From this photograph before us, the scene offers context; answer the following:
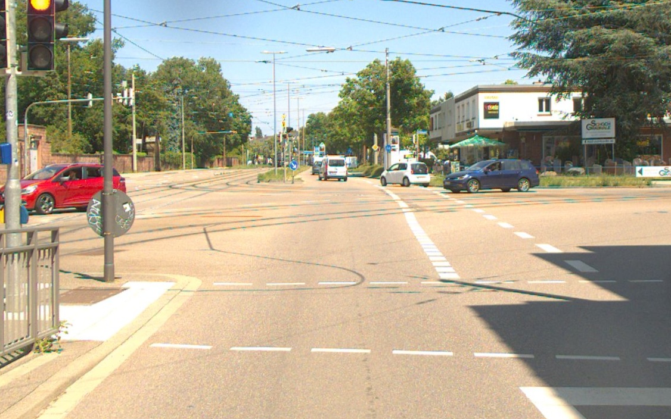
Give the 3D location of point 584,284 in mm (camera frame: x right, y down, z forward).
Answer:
(3115, 888, 11983)

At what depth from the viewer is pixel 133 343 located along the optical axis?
27.3 ft

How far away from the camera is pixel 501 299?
1074 centimetres

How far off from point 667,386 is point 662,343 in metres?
1.62

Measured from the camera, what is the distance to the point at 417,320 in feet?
30.8

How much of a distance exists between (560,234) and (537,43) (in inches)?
1976

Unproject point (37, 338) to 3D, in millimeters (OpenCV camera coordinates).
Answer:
(-2322, 954, 7622)

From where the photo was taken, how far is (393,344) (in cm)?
823

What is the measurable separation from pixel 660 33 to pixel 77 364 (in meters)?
58.0

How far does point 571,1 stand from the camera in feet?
212

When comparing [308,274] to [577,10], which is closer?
[308,274]

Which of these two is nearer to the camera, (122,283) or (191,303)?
(191,303)

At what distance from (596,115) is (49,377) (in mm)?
60950

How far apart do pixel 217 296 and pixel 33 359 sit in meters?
3.89

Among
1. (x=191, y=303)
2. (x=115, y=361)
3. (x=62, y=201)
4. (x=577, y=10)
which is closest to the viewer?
(x=115, y=361)

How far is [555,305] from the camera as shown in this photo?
33.8ft

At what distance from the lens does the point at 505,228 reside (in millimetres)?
21218

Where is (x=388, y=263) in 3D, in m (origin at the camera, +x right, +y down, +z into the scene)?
(0.79, 0.76, 14.36)

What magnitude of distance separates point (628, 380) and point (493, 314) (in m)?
2.95

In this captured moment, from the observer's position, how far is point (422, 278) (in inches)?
496

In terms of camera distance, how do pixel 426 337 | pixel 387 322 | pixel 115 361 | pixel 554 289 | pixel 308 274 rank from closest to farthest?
pixel 115 361
pixel 426 337
pixel 387 322
pixel 554 289
pixel 308 274

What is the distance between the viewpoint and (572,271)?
13.2 metres

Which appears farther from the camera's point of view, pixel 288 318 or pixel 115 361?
pixel 288 318
